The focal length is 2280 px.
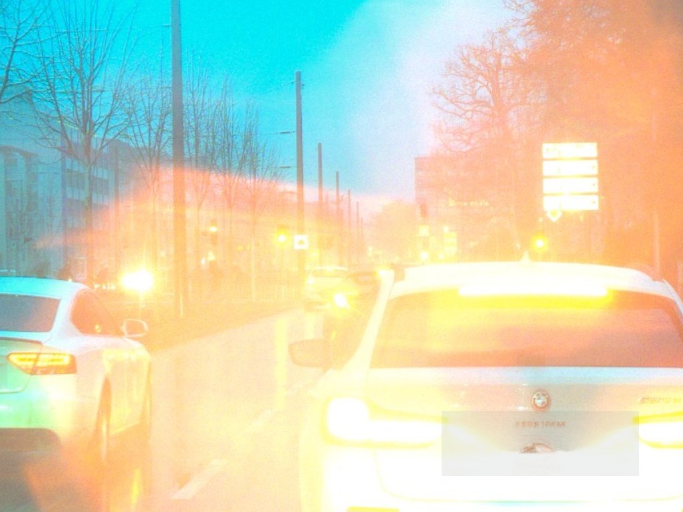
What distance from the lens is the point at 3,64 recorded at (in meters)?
32.1

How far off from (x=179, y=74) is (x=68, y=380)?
37.7 meters

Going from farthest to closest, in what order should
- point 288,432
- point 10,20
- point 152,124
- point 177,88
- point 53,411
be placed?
point 177,88 > point 152,124 > point 10,20 > point 53,411 > point 288,432

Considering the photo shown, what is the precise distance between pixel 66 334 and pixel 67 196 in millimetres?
948

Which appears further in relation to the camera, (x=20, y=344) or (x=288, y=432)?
(x=20, y=344)

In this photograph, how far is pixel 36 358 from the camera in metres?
14.9

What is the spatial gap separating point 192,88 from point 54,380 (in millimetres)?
37650

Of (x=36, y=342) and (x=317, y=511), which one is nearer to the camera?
(x=317, y=511)

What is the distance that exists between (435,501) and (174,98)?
147ft

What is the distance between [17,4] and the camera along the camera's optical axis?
3220 cm

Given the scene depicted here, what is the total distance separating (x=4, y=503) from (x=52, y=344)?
1.09 m

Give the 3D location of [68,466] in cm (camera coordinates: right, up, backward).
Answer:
(-176, -135, -1476)

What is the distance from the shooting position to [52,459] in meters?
15.0

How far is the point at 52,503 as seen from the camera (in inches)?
583

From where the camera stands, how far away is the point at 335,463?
830cm

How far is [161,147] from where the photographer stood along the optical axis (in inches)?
2046

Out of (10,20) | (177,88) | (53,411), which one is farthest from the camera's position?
(177,88)

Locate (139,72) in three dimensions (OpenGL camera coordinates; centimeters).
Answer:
(-373, 337, -4238)

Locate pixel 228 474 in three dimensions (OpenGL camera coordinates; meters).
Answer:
(-0.41, -0.78, -8.22)

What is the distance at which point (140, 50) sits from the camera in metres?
42.5

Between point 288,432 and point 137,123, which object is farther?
point 137,123

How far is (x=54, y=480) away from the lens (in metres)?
14.8

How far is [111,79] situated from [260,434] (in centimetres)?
3444
